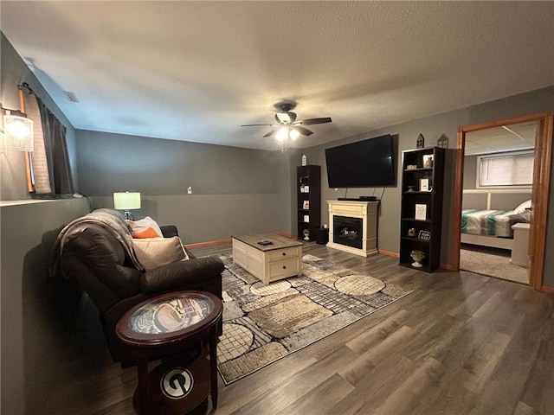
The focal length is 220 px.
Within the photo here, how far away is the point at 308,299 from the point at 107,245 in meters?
1.98

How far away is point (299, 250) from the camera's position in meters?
3.11

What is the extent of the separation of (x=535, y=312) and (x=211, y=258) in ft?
10.4

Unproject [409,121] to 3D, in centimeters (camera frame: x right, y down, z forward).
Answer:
(221, -144, 373)

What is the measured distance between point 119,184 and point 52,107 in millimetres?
1813

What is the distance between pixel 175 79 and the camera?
2242 mm

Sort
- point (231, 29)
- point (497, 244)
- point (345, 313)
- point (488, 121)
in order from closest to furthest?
point (231, 29)
point (345, 313)
point (488, 121)
point (497, 244)

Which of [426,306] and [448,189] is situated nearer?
[426,306]

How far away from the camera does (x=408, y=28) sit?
158 centimetres

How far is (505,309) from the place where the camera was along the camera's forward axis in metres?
2.26

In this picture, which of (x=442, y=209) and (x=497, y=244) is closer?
(x=442, y=209)

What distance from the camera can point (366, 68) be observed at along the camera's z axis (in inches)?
82.3

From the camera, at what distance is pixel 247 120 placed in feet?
11.6

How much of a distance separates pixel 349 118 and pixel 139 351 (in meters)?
3.68

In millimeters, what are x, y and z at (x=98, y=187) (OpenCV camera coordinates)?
(-3350, -381, 4172)

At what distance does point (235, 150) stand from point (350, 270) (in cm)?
379

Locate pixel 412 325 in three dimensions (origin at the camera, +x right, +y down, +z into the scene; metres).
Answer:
(1.23, 1.07, 2.02)

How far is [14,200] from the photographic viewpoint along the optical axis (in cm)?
158

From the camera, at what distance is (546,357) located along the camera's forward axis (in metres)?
1.63

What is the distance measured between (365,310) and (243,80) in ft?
8.76

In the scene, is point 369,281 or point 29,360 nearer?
point 29,360

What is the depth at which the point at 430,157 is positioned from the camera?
3.34 meters

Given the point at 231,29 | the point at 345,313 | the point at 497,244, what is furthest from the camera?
the point at 497,244
